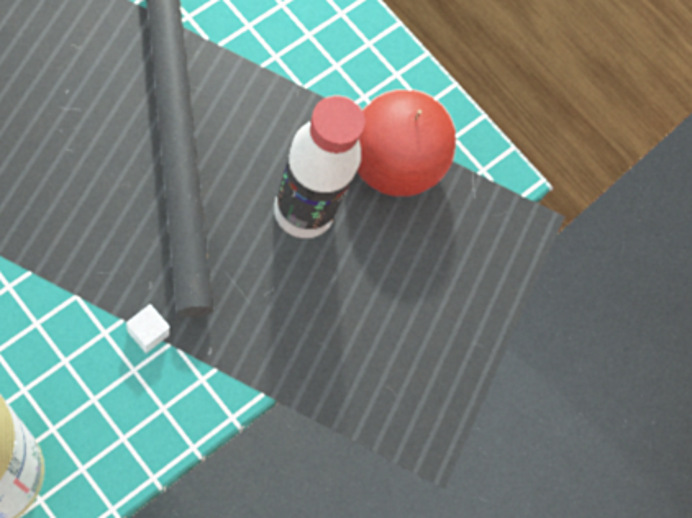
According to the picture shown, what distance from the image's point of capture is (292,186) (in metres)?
0.59

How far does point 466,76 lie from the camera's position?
1166mm

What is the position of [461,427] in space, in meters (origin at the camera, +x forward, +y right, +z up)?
(0.618, 0.076, -0.112)

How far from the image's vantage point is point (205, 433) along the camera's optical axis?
0.58 metres

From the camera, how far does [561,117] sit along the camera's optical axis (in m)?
1.08

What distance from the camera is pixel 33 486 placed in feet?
1.71

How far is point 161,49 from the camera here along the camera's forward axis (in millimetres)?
647

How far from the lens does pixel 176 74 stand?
641mm

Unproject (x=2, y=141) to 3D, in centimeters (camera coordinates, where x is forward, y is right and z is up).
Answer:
(62.6, -23.9, 8.3)

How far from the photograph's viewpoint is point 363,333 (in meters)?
0.63

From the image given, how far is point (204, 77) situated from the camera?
673mm
